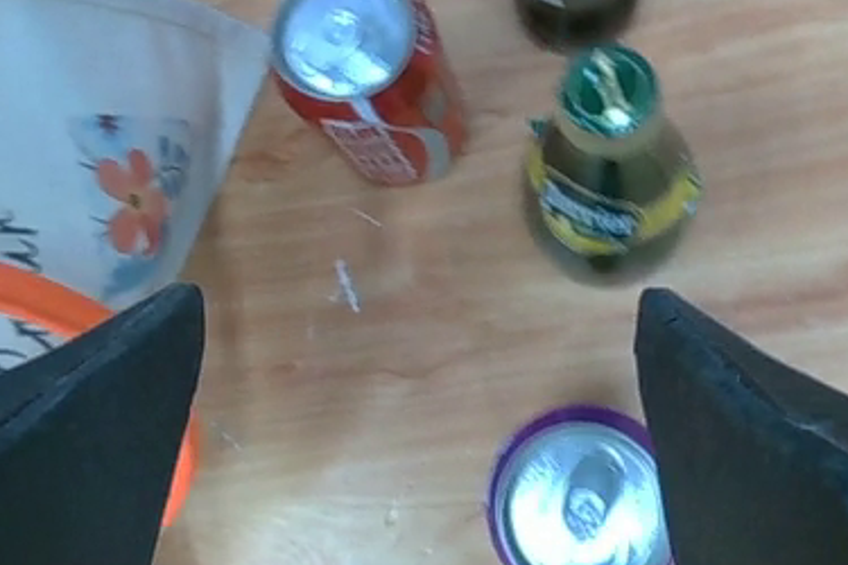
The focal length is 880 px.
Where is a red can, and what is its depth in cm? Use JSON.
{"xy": [358, 59], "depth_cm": 31.4}
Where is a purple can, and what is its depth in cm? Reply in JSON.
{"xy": [575, 500], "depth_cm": 26.7}
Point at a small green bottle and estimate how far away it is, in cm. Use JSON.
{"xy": [613, 188], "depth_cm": 26.2}
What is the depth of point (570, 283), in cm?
40.0
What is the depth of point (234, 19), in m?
0.427
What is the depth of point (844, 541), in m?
0.071
